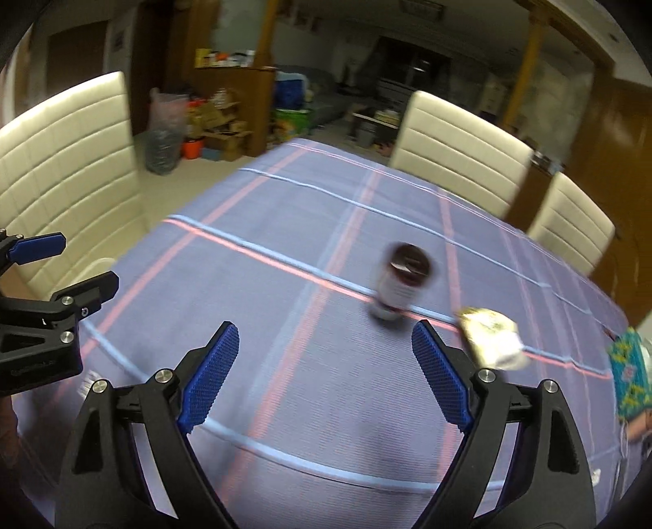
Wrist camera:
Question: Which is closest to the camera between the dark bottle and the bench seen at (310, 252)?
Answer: dark bottle

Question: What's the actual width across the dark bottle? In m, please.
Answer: 0.036

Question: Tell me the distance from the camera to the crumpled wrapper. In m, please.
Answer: 0.200

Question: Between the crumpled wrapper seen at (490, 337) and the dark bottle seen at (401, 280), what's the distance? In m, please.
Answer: 0.121

